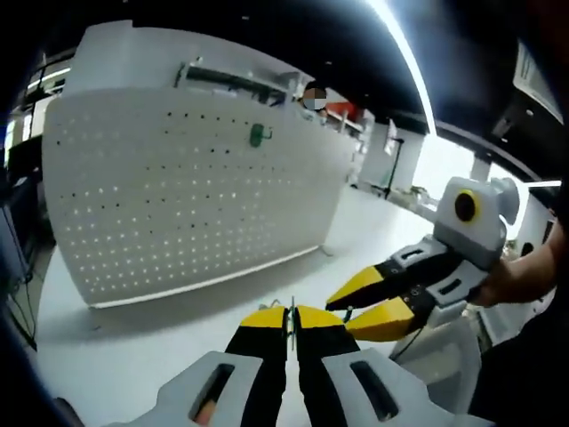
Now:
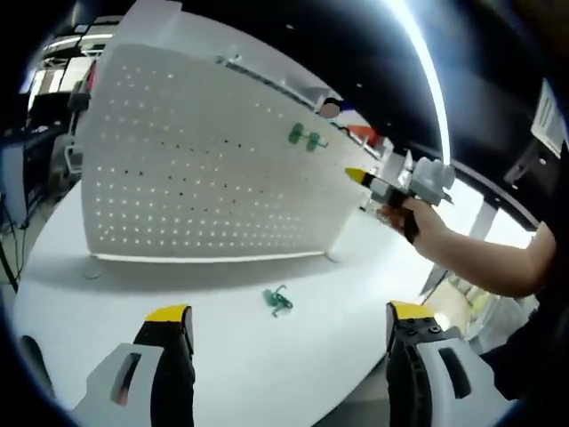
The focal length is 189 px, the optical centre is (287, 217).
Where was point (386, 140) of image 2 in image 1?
[366, 111]
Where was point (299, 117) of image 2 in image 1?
[257, 118]
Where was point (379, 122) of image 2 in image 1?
[356, 95]
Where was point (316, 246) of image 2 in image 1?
[309, 242]
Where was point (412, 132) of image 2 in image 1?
[392, 99]
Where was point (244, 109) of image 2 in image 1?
[191, 127]
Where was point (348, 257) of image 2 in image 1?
[344, 246]
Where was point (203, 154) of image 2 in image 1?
[161, 186]
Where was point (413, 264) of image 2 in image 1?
[415, 236]
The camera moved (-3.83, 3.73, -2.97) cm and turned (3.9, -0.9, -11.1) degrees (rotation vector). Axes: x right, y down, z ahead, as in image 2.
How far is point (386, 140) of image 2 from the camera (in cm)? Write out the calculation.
Match in image 1: (366, 111)
Lens distortion: too large to triangulate
Depth by eye ≈ 411.5 cm
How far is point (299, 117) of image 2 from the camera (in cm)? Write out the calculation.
Match in image 1: (257, 118)
Lens distortion: too large to triangulate
Depth by eye ≈ 33.2 cm
